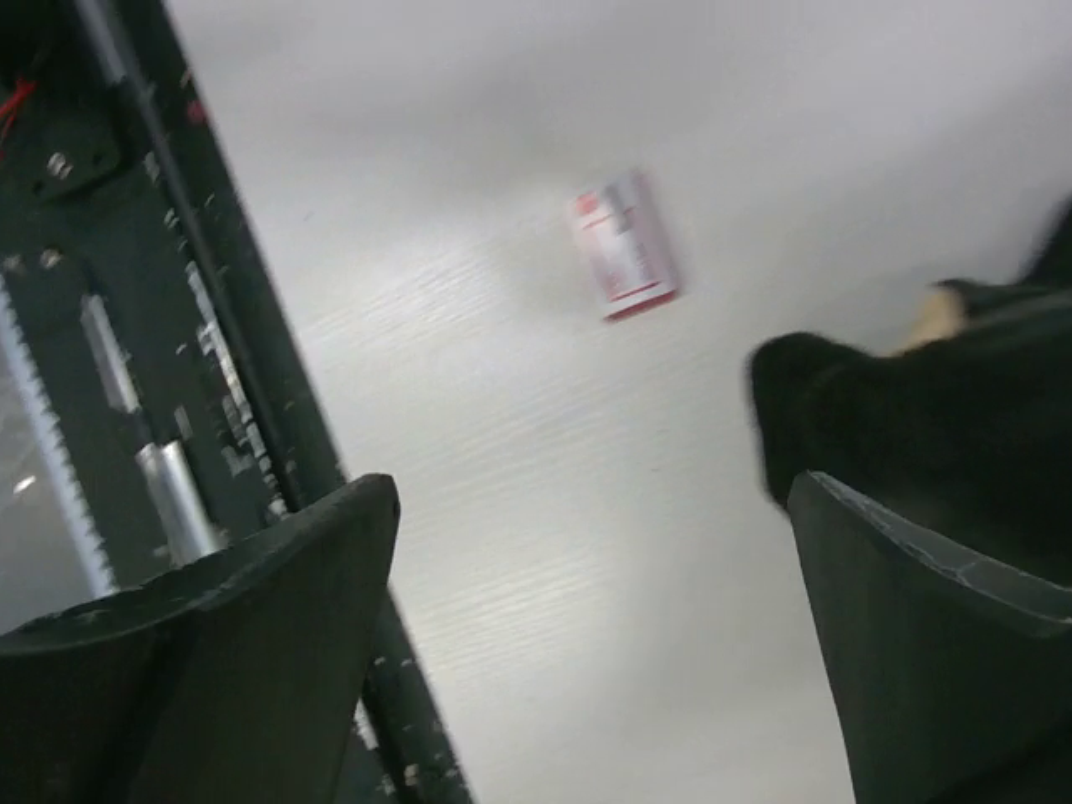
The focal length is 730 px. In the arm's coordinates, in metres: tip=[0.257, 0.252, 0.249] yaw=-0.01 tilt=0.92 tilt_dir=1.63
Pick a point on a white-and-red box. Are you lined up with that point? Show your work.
White-and-red box: pixel (615, 218)
Going straight down, the gripper lands at: (639, 450)
Gap right in the image ≈ -0.012 m
Gap up in the image ≈ 0.125 m
Image right, in the arm's axes = (cos(yaw), sin(yaw)) = (cos(-0.01), sin(-0.01)) = (1.000, -0.010)
Image up, in the arm's axes = (-sin(yaw), cos(yaw)) = (0.010, 1.000)
Move = gap right × image right + gap up × image up = -0.012 × (1.000, -0.010) + 0.125 × (0.010, 1.000) = (-0.011, 0.125) m
New position = tip + move = (0.257, 0.252) + (-0.011, 0.125) = (0.246, 0.377) m
Distance to move = √((-0.011)² + 0.125²) = 0.125 m
Lined up (within 0.02 m)? 0.125 ≥ 0.02, so no
